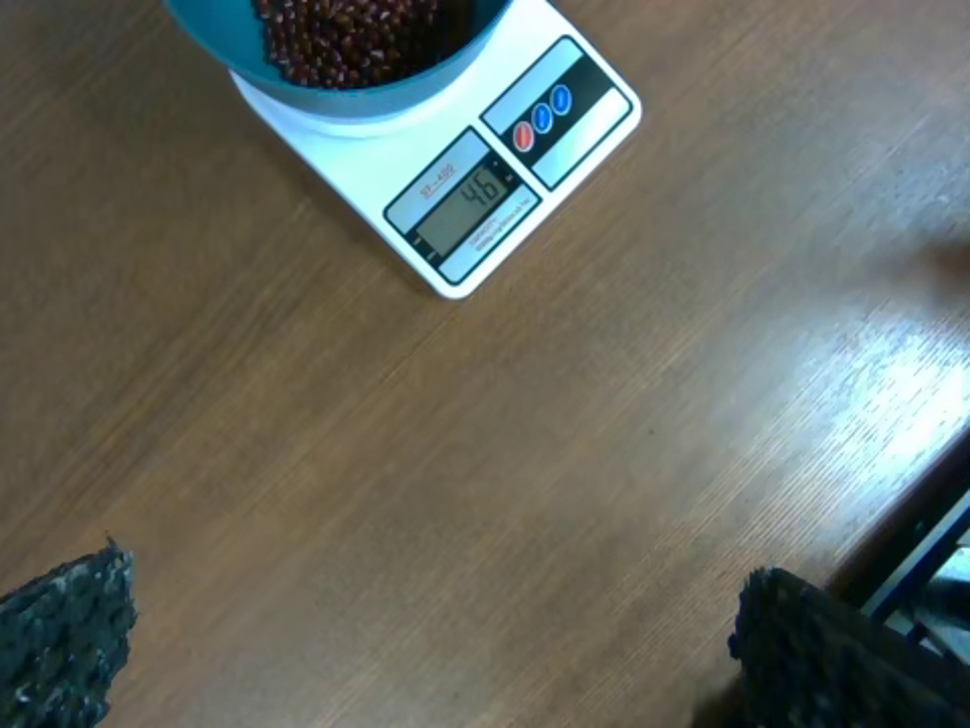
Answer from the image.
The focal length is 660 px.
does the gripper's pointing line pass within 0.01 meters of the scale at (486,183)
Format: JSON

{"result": false}

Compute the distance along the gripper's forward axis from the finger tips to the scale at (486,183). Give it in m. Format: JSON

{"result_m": 0.286}

